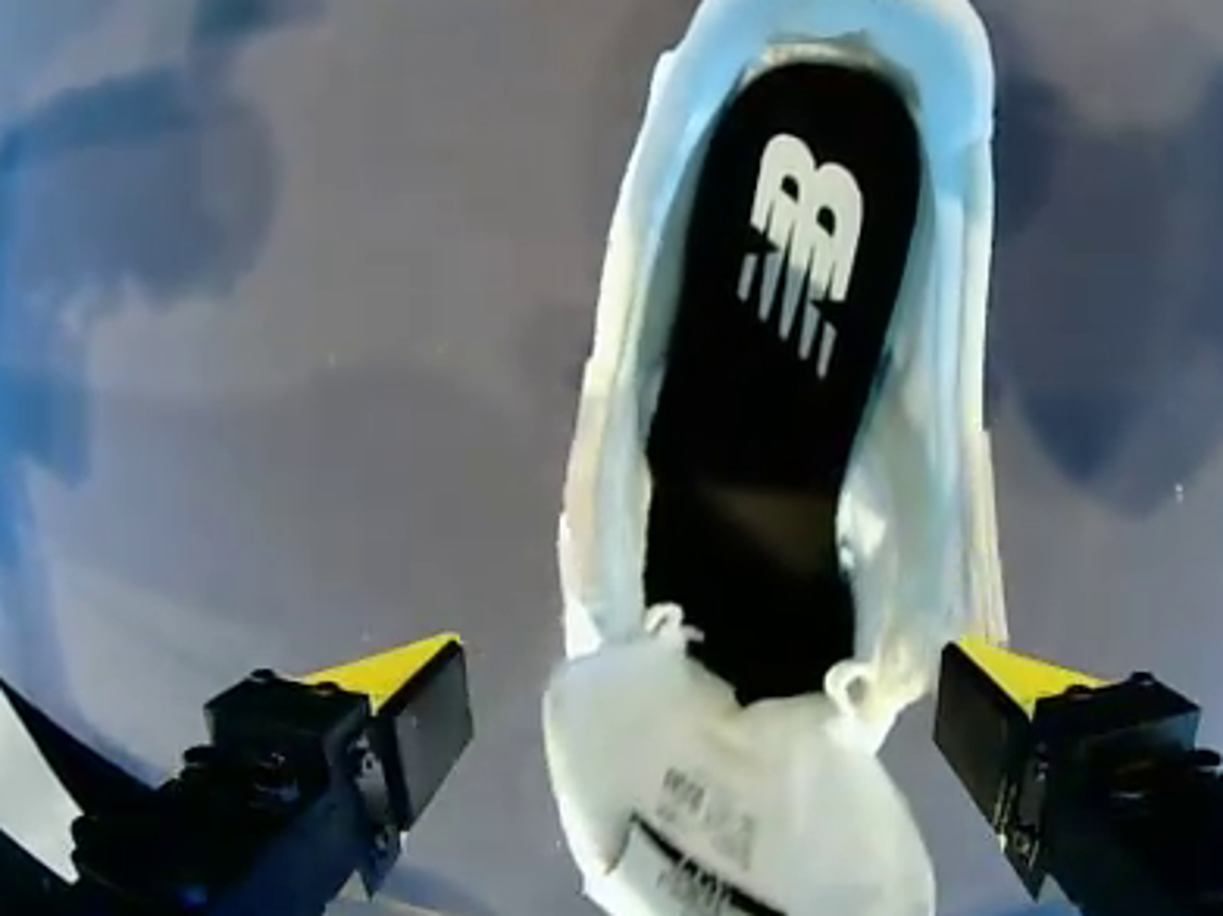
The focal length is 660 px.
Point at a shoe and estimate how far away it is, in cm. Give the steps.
Pixel: (598, 439)
Endpoints: (572, 455), (992, 494)
Apparent size = √((992 − 572)² + (494 − 455)²) = 422 px
Physical size ≈ 8.4 cm
Distance = focal length × physical size ÷ apparent size = 660 × 8.4 ÷ 422 = 13.1 cm
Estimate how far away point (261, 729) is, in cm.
6.2
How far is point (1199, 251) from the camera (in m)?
0.190
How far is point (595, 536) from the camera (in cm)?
12.6
